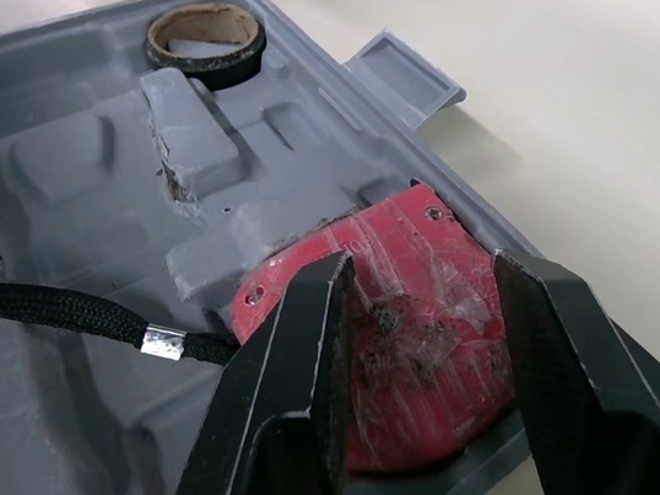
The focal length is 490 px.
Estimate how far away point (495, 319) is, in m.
0.10
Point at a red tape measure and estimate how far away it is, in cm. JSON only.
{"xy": [412, 351], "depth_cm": 9.5}
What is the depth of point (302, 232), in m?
0.12
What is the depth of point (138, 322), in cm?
10.2
